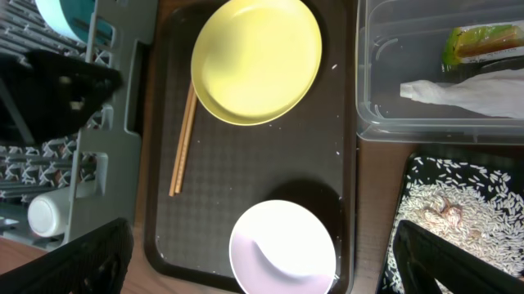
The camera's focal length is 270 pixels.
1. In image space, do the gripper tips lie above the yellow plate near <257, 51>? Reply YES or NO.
NO
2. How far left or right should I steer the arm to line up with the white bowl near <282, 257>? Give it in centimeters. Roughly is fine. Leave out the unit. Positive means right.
+3
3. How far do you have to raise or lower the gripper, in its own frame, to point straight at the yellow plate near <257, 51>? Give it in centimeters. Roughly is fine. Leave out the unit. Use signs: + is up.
+4
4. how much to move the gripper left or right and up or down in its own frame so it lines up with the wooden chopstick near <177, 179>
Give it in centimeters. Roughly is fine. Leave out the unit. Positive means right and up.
[-12, -14]
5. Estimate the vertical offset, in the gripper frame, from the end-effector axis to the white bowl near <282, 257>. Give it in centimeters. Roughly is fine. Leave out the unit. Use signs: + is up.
-19
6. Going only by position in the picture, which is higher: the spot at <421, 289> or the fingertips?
the fingertips
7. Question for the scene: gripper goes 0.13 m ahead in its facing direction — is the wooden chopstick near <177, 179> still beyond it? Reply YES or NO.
YES
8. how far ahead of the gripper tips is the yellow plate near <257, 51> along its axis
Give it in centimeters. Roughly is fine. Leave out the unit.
31
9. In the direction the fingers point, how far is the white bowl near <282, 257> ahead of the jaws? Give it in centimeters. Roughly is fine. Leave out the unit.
17
